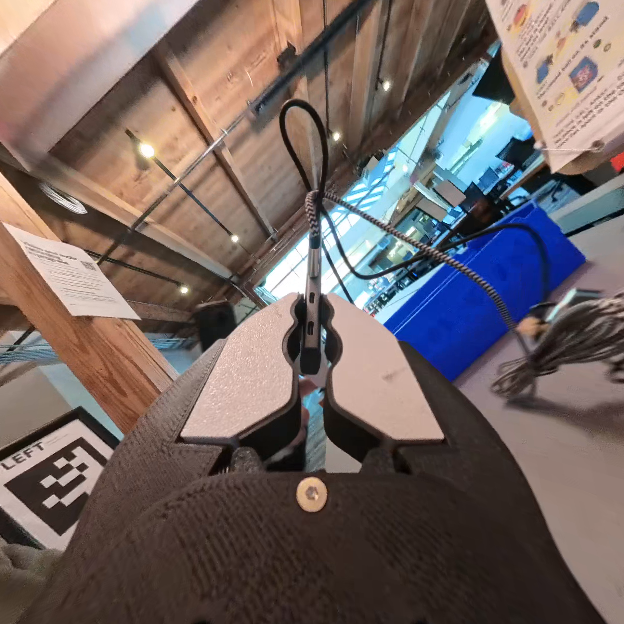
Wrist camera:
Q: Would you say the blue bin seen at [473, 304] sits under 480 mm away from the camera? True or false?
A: true
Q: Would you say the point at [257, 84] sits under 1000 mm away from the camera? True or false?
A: false
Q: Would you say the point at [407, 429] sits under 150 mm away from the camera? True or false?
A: true
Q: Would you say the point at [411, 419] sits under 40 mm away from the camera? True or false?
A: false
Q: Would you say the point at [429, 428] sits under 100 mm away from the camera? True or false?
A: true
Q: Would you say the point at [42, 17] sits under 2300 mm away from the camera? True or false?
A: true
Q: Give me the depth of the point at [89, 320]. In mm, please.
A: ~861 mm
